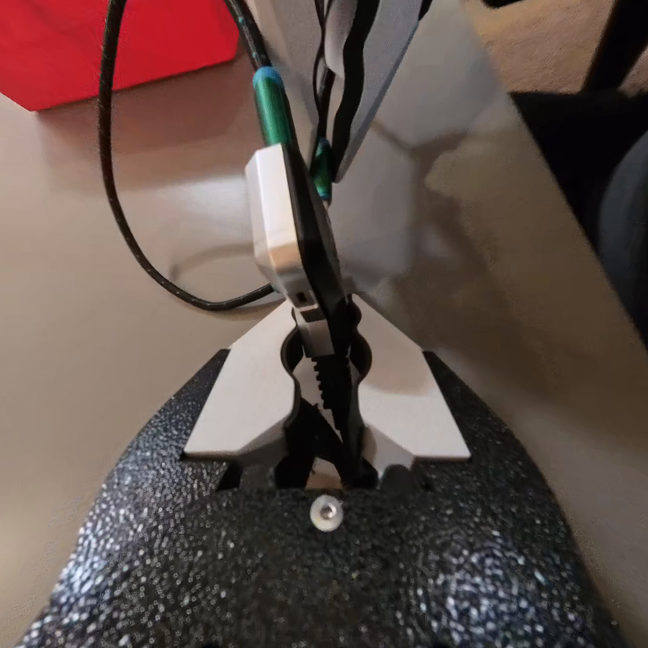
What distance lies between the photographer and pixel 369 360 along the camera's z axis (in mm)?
91

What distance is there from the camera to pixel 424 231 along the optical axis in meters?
0.169

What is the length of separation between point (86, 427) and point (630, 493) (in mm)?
317

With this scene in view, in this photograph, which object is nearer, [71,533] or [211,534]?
[211,534]

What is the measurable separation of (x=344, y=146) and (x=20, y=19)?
314mm

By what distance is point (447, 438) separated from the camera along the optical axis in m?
0.067

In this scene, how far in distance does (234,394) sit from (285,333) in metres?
0.031

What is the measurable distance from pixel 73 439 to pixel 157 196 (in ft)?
0.659

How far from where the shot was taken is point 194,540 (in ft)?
0.151

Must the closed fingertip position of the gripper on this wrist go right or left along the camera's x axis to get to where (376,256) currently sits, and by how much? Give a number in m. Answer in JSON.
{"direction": "right", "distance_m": 0.033}

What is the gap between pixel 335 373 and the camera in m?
0.102

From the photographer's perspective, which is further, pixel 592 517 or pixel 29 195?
pixel 29 195

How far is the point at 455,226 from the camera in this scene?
165 millimetres

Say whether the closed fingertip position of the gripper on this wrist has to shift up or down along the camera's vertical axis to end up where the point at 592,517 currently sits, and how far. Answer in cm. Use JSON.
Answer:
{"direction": "down", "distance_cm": 10.2}

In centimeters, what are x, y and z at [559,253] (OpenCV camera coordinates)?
(12.8, -3.8, 14.8)

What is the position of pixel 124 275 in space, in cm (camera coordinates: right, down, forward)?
(-16.4, -3.9, 22.2)

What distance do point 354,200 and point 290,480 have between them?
0.179 m

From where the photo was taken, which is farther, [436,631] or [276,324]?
[276,324]

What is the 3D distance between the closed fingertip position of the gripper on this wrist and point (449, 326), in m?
0.073

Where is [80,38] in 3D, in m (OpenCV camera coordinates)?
(-0.206, -0.241, 0.230)

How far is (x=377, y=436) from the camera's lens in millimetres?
68

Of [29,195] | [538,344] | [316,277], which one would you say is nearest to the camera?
[316,277]

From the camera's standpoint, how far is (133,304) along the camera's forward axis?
0.214 m

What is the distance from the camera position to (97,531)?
0.165 ft

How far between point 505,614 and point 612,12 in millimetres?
505

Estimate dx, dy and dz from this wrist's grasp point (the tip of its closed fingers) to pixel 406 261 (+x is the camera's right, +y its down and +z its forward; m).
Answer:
(0.051, -0.023, 0.016)

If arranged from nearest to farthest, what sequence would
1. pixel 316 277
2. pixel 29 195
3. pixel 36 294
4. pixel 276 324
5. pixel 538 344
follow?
1. pixel 316 277
2. pixel 276 324
3. pixel 538 344
4. pixel 36 294
5. pixel 29 195
